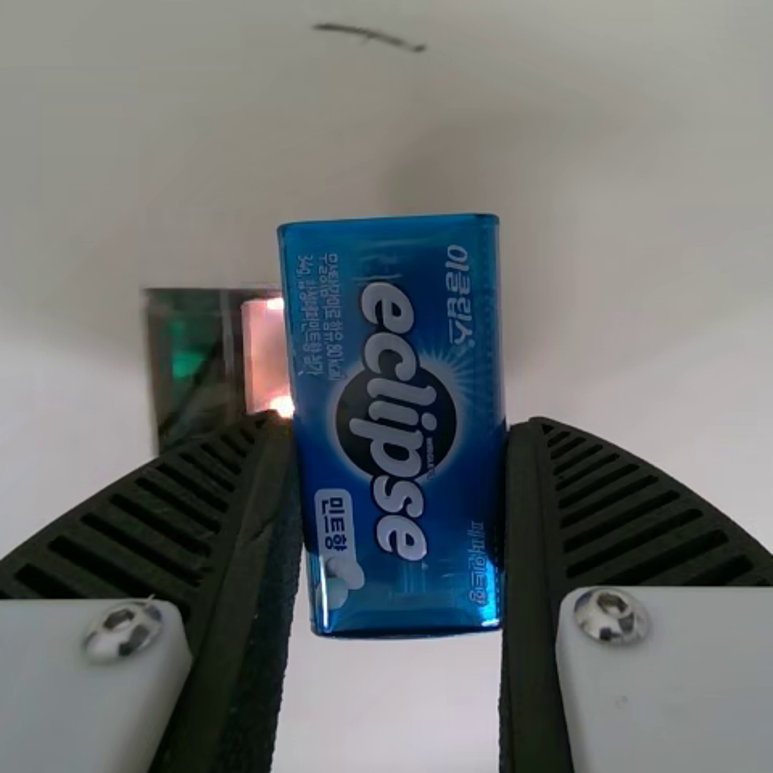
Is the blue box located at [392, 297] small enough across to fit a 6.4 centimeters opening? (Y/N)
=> Y
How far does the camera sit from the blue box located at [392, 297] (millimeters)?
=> roughly 107 millimeters
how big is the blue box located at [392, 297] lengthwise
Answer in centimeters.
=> roughly 7.4 centimeters
